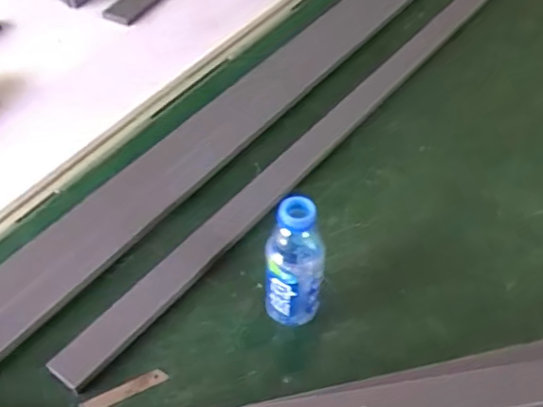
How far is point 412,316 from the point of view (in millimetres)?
743

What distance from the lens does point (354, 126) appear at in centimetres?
100.7

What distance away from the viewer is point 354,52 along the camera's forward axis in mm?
1144

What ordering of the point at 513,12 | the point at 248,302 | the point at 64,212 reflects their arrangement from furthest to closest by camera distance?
the point at 513,12 > the point at 64,212 > the point at 248,302

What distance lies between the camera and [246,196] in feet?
2.857

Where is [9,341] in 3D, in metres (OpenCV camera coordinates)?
(-0.331, 0.176, 0.709)

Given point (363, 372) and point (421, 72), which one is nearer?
point (363, 372)

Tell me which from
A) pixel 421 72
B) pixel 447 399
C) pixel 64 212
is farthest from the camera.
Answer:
pixel 421 72

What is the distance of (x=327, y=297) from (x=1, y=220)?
519mm

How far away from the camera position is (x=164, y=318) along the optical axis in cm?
74.8

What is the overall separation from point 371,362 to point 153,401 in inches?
10.88

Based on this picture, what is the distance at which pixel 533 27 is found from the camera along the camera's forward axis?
1.246 m

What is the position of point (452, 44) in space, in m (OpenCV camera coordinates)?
(0.391, -0.342, 1.193)

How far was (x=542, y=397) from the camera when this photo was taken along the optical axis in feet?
2.006

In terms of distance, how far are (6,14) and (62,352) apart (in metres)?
1.086

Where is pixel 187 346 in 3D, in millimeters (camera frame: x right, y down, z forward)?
(-110, 189, 721)

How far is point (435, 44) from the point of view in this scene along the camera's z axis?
46.45 inches

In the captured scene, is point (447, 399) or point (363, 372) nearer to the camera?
point (447, 399)

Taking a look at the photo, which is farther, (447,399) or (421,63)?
(421,63)

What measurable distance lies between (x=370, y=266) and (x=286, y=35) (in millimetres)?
598

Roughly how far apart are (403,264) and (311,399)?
0.276 m

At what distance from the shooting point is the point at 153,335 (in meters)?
0.732

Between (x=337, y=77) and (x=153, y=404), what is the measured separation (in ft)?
2.313
